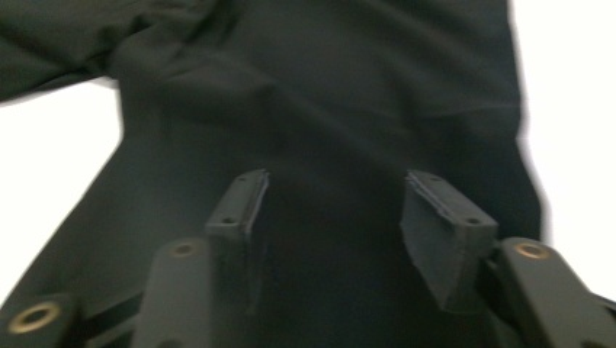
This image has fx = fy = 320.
Along the depth axis, the spot at pixel (x=481, y=26) lies beyond the spot at pixel (x=272, y=184) by 0.042 m.
By my estimate, the spot at pixel (x=103, y=29) is 0.188 m from the camera.
The segment joining the spot at pixel (x=195, y=247) and the spot at pixel (x=609, y=84) has a length of 0.212 m.
The direct distance between the spot at pixel (x=272, y=184) and the spot at pixel (x=462, y=147) works out to 0.084 m.
The spot at pixel (x=31, y=290) appears at a camera distance of 0.119 m.
The distance from the camera to the spot at pixel (x=462, y=147) is 0.137 m.
The spot at pixel (x=609, y=84) lies at roughly 0.162 m from the camera.
The range from the camera to the spot at pixel (x=195, y=247) is 0.067 m.
